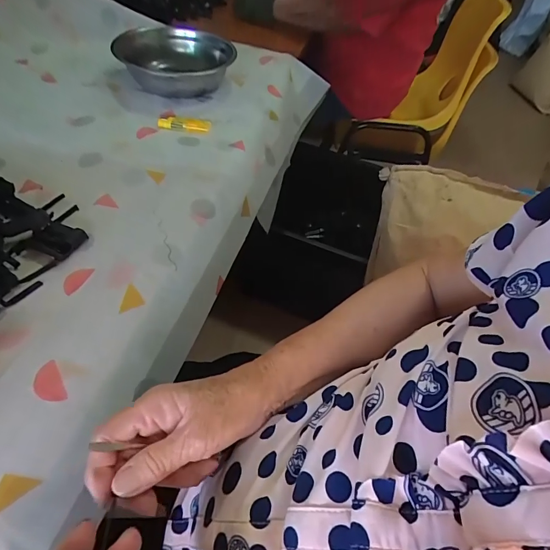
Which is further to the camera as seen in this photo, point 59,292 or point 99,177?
point 99,177

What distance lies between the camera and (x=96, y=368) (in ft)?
1.048

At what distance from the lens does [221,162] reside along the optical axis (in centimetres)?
51.4

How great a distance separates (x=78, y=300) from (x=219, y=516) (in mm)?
237

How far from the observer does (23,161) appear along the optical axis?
484 mm

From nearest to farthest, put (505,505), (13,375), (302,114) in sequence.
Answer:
(505,505) < (13,375) < (302,114)

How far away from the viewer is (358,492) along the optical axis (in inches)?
7.44

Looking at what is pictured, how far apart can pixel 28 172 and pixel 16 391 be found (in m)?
0.307

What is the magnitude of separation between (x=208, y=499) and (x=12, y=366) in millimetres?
198

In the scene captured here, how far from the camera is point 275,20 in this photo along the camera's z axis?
3.227 feet

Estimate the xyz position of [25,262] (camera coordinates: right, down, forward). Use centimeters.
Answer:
(-26.1, -1.3, 37.8)

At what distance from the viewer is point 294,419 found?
276 mm

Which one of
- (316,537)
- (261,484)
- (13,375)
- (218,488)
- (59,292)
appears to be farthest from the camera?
(59,292)

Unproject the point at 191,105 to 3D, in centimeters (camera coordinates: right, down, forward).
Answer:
(-14.7, -29.8, 63.4)

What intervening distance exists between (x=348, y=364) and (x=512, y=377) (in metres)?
0.152

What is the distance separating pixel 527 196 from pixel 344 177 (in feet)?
1.912

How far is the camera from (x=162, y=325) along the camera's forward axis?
0.360m

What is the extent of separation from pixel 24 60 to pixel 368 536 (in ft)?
2.841

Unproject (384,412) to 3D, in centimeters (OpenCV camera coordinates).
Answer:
(6.6, 8.3, 21.8)

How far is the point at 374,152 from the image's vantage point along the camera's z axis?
3.530ft

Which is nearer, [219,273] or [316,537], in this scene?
[316,537]

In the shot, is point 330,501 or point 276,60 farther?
point 276,60

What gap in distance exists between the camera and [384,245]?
26.22 inches
